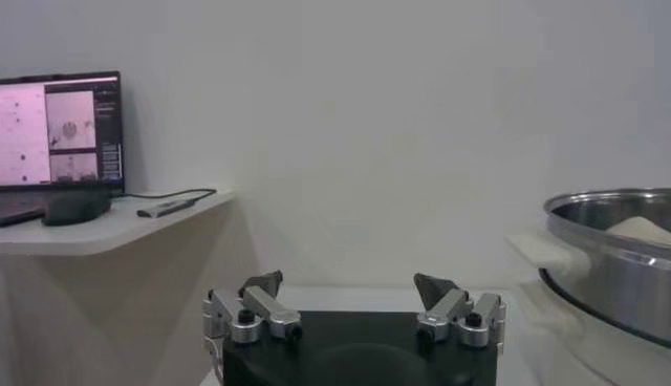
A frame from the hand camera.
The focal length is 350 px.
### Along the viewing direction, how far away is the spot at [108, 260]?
In camera coordinates, the spot at [108, 260] has a depth of 0.803 m.

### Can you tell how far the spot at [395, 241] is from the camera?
From the lens, the spot at [395, 241] is about 0.680 m away.

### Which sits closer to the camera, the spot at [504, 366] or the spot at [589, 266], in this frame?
In this photo, of the spot at [504, 366] and the spot at [589, 266], the one closer to the camera is the spot at [589, 266].

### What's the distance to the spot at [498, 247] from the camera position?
The camera is separated from the spot at [498, 247] by 0.649 m.

